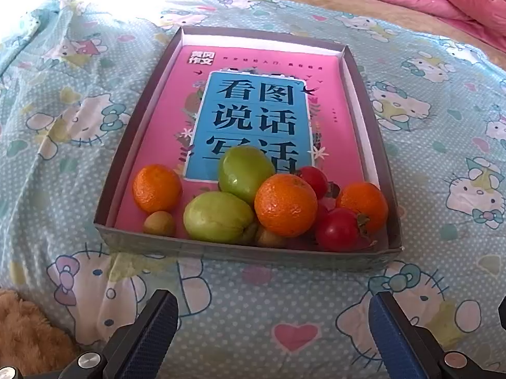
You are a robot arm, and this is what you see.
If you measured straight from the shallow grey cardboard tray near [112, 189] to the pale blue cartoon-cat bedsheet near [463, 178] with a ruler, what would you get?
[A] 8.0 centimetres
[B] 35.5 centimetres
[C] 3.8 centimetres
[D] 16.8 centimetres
[B] 35.5 centimetres
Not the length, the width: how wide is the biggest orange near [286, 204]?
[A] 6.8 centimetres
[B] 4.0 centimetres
[B] 4.0 centimetres
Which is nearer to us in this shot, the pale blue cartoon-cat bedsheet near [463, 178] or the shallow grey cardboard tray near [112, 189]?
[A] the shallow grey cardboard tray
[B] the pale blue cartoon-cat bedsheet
[A] the shallow grey cardboard tray
